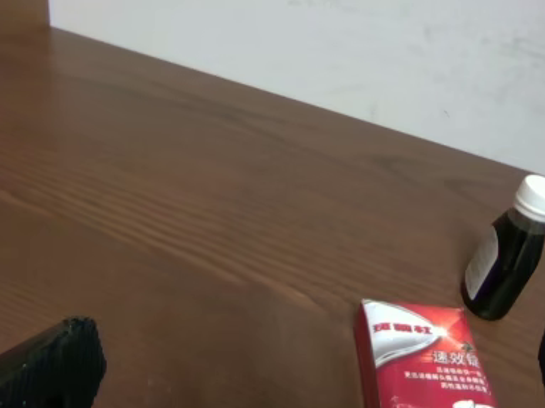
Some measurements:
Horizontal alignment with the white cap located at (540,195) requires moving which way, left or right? right
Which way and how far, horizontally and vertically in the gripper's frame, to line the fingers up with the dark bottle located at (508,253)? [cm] right 14 cm; down 12 cm
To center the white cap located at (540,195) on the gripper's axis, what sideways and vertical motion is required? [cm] right 15 cm; down 8 cm
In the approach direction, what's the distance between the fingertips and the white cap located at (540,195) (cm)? 20 cm
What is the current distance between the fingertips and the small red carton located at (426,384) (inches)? 7 in
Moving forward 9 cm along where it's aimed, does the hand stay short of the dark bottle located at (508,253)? yep
